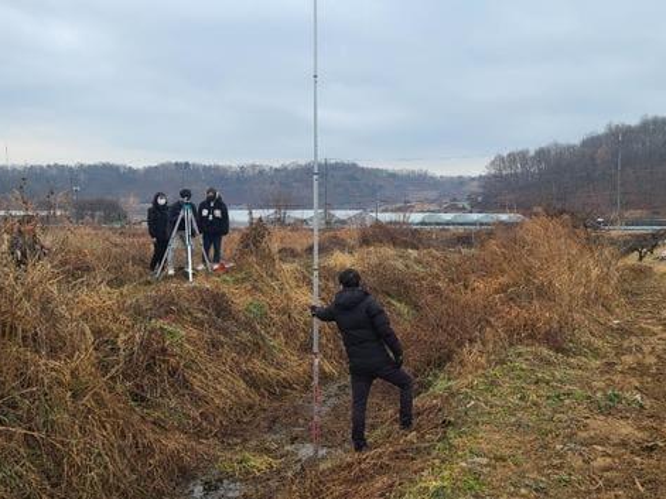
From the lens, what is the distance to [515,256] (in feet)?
47.1

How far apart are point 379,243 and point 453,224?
68.4 feet

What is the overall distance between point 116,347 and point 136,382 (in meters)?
0.46

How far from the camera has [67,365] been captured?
631cm

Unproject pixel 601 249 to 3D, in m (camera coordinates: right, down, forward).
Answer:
(7.28, 0.00, 18.18)

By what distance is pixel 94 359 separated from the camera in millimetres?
6704

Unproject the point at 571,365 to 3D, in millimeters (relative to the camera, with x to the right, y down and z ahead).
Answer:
(3098, 1503, 8706)

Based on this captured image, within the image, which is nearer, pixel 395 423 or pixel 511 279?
pixel 395 423

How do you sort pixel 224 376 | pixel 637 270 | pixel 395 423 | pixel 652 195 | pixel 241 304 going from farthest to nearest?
pixel 652 195 > pixel 637 270 > pixel 241 304 > pixel 224 376 > pixel 395 423

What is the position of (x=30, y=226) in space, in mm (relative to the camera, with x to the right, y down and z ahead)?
(-3181, -238, 7326)

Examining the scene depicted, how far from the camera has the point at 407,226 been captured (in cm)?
2601

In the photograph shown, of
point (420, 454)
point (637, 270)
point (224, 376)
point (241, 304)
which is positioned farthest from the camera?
point (637, 270)

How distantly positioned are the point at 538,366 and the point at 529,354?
1.44 ft

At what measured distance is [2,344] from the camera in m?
6.16

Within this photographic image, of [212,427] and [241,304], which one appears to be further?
[241,304]

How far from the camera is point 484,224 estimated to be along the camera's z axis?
3623cm

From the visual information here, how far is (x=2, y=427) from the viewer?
5.45 metres

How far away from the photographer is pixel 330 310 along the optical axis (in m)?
6.33

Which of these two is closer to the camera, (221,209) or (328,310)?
(328,310)

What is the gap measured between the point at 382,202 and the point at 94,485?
47.1 metres

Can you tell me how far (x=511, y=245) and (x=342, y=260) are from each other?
4.01 meters

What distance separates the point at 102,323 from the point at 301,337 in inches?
167

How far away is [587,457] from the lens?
5.41 m
